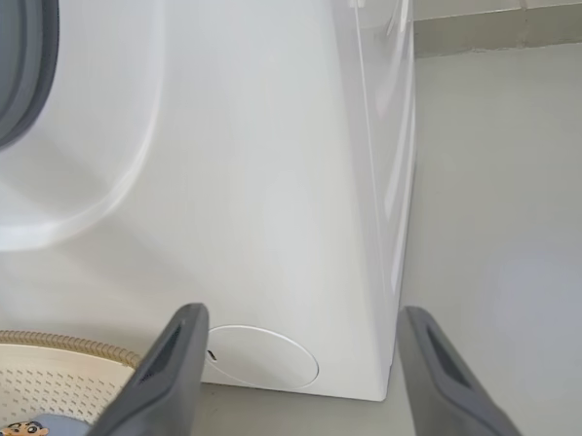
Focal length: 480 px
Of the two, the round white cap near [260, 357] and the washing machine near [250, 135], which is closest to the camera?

washing machine

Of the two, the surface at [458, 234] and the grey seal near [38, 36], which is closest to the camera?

grey seal near [38, 36]

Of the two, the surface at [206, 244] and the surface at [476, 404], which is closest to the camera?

surface at [476, 404]

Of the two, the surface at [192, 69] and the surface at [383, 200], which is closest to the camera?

surface at [192, 69]

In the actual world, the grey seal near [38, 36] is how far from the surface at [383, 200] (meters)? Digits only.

0.236

